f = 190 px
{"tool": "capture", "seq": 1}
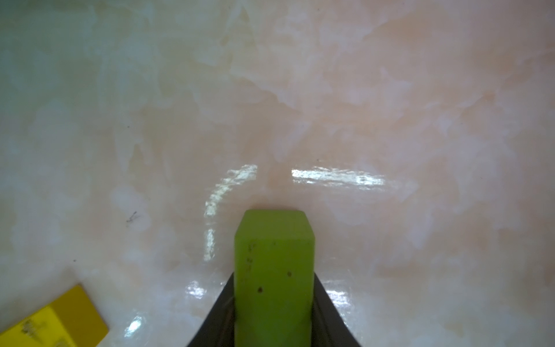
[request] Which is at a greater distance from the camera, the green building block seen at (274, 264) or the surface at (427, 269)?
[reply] surface at (427, 269)
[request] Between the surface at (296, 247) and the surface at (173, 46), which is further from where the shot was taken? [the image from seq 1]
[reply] surface at (173, 46)
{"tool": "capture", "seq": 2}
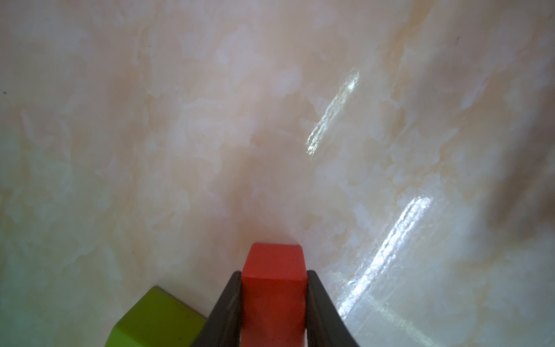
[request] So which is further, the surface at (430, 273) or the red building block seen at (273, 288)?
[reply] surface at (430, 273)
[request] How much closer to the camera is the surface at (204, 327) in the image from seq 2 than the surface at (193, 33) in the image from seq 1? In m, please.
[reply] 0.031
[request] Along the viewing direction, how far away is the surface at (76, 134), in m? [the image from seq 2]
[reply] 0.118
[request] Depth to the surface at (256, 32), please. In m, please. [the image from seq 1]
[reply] 0.093
